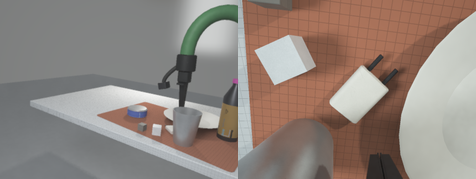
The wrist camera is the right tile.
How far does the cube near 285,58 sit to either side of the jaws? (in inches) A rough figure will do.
Left 3 in
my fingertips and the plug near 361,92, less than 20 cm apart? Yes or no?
Yes
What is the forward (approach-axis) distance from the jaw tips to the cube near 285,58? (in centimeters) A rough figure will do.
About 4 cm
